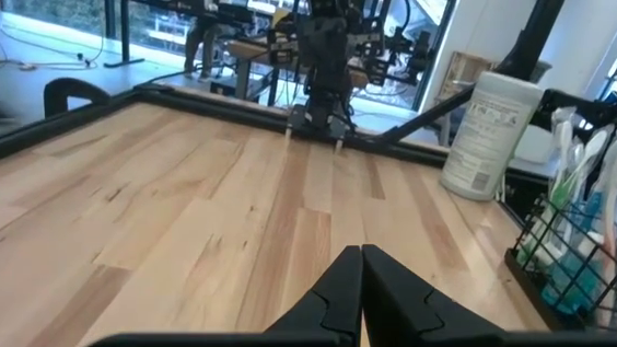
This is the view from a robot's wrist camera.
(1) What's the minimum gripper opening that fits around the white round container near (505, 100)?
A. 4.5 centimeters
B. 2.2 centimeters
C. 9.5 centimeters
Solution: C
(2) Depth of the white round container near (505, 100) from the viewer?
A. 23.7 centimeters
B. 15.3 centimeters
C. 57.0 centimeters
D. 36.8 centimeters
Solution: C
